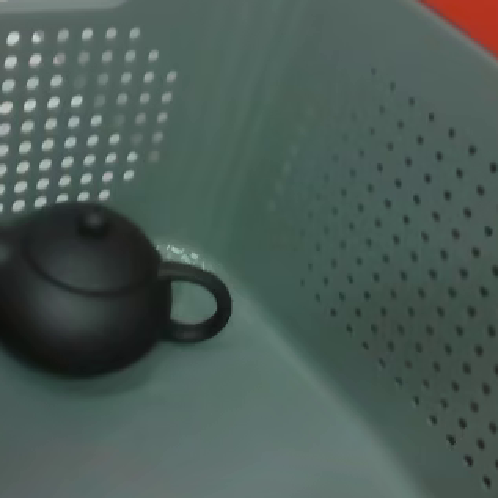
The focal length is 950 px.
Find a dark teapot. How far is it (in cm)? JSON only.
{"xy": [73, 281], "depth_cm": 38.1}
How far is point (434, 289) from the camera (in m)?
0.370
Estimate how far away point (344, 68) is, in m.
0.381
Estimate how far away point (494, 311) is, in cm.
34.9
